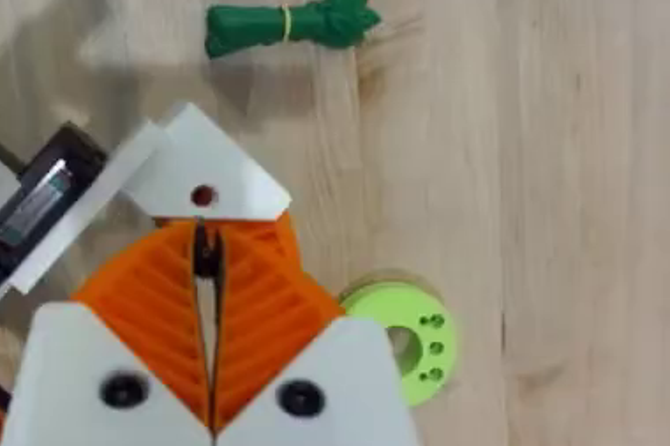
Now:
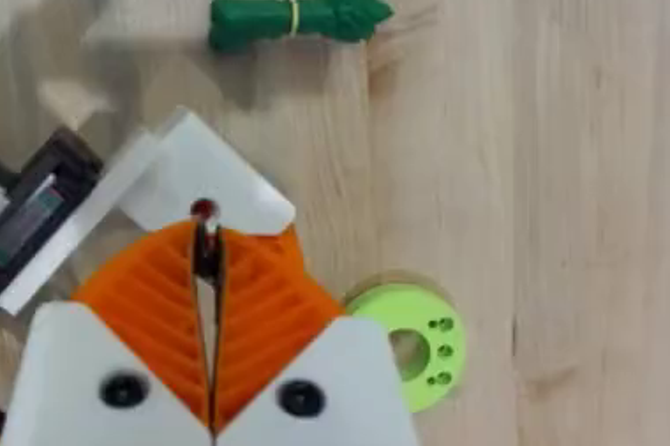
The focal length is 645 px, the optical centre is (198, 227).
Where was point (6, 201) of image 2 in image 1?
[17, 185]
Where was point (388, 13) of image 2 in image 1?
[376, 19]
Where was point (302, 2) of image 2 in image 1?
[294, 10]
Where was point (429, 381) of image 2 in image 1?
[421, 377]
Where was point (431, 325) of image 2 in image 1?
[422, 321]
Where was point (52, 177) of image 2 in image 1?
[61, 162]
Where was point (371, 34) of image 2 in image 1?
[360, 40]
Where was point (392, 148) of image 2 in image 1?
[382, 151]
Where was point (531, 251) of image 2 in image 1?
[518, 250]
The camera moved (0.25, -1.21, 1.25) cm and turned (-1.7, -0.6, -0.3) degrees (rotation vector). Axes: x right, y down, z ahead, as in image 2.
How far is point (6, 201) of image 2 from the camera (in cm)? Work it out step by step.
In image 1: (17, 185)
Lens distortion: small
With the camera's turn undone = (17, 185) rotated by (1.7, 0.6, 0.3) degrees = (24, 165)
Parallax in y = 165 - 201 = -36 px
Pixels from centre = 165 - 227 = -62 px
Depth = (focal length * move down - pixels from centre * move ahead) / parallax = (645 * (-1.21) - (-62) * 1.25) / (-36) = (-780.45 - (-77.5)) / (-36) = -702.95 / (-36) = 19.5 cm
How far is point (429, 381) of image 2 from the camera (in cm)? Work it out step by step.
In image 1: (421, 377)
Lens distortion: small
With the camera's turn undone = (421, 377) rotated by (1.7, 0.6, 0.3) degrees = (426, 359)
Parallax in y = 359 - 381 = -22 px
Pixels from centre = 359 - 227 = 132 px
Depth = (focal length * move down - pixels from centre * move ahead) / parallax = (645 * (-1.21) - 132 * 1.25) / (-22) = (-780.45 - 165) / (-22) = -945.45 / (-22) = 43.0 cm
